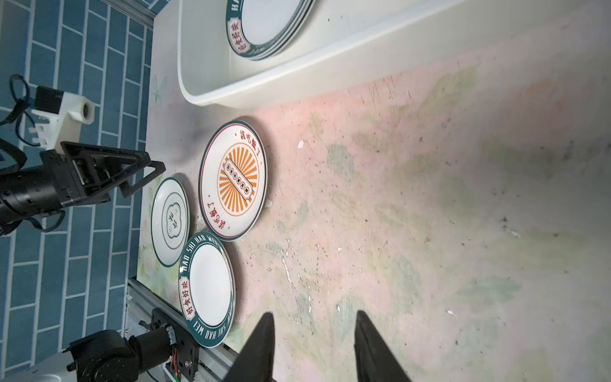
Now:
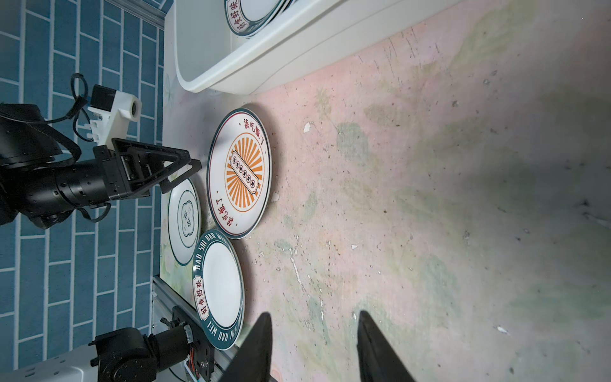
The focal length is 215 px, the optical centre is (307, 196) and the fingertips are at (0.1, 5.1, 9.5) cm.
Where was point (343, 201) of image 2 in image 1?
[331, 210]
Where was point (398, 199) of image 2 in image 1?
[377, 210]
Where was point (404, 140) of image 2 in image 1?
[383, 163]
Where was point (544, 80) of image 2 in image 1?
[480, 130]
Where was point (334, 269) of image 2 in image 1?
[322, 268]
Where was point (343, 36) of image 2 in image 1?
[338, 78]
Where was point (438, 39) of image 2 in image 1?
[410, 88]
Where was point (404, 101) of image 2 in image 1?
[383, 132]
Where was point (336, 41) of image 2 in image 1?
[331, 81]
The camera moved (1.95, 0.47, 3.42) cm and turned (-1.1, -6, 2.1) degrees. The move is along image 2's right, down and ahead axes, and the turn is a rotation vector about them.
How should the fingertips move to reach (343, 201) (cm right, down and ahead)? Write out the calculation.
Same point in image 1: (331, 210)
Lens distortion: small
Corrected for the turn = (331, 210) rotated by (1.1, 6, -2.1) degrees = (355, 205)
Disparity in x = 355 - 343 = 12 px
Pixels from centre = 355 - 307 = 48 px
Depth = (focal length * move right - pixels from centre * move ahead) / disparity = (215 * 1.95 - 48 * 3.42) / 12 = (419.25 - 164.16) / 12 = 255.09 / 12 = 21.3 cm
Right of the camera = (x - centre x) * depth / focal length = (343 - 307) * 21.3 / 215 = 3.6 cm
Down from the camera = (y - centre y) * depth / focal length = (201 - 196) * 21.3 / 215 = 0.5 cm
Offset = (right, down, depth) - fingertips = (3.6, 0.5, 21.3) - (0.1, 5.1, 9.5) = (3.5, -4.6, 11.8) cm
Between the fingers? no
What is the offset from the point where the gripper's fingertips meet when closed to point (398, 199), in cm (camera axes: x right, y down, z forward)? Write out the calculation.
Same point in image 1: (377, 210)
Lens distortion: small
Corrected for the turn = (377, 210) rotated by (1.1, 6, -2.1) degrees = (403, 203)
Disparity in x = 403 - 398 = 5 px, too small to triangulate
Estimated depth ~ 18.3 cm
Right of the camera = (x - centre x) * depth / focal length = (398 - 307) * 18.3 / 215 = 7.7 cm
Down from the camera = (y - centre y) * depth / focal length = (199 - 196) * 18.3 / 215 = 0.3 cm
Offset = (right, down, depth) - fingertips = (7.7, 0.3, 18.3) - (0.1, 5.1, 9.5) = (7.6, -4.8, 8.8) cm
Between the fingers? no
